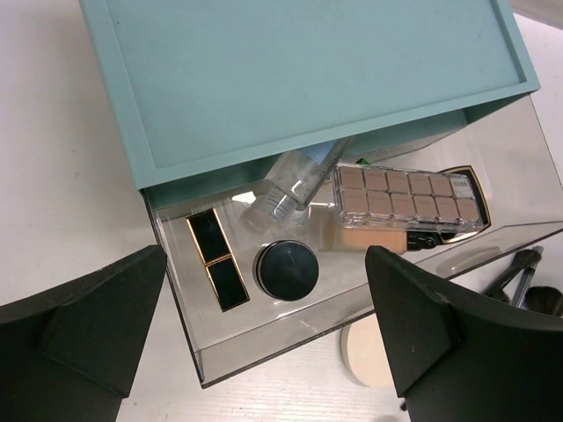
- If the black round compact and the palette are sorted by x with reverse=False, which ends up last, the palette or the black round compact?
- the palette
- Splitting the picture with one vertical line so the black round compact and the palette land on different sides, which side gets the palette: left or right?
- right
